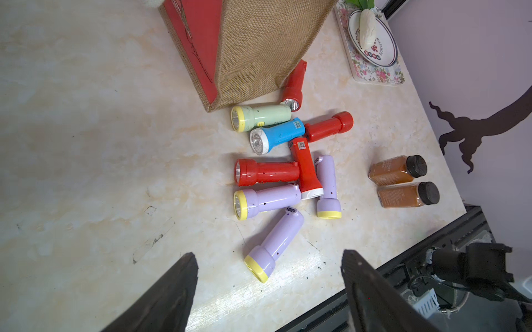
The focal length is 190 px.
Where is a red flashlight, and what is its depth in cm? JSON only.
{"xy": [335, 126], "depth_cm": 41.6}
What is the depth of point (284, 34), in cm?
27.3
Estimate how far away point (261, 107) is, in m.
0.360
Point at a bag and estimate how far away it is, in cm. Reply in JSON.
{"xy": [242, 42], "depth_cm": 24.5}
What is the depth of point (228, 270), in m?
0.302
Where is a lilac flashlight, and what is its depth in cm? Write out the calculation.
Position in the image: (265, 254)
Edges: (253, 273), (295, 209)
Apparent size = √((295 − 253)² + (273 − 209)²) = 77 px
True size ≈ 12.0 cm
Distance = focal length × true size / apparent size = 190 × 12.0 / 77 = 29.6 cm
